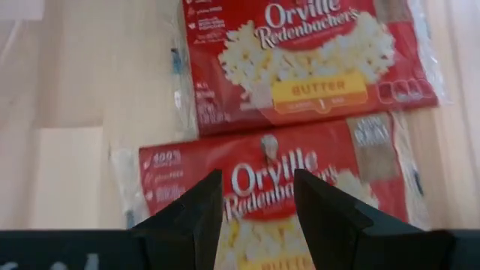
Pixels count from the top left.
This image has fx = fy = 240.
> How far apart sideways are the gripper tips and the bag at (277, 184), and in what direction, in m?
0.016 m right
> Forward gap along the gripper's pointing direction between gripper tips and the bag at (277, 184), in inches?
~1.7 in
